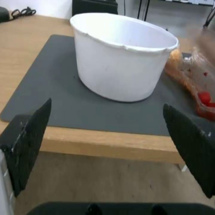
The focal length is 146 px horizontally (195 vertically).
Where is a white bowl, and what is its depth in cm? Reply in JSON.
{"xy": [122, 59], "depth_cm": 24.3}
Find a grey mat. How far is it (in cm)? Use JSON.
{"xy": [50, 89], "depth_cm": 29.6}
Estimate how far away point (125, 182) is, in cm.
109.4
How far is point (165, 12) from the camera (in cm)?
275.3
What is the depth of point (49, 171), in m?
1.095
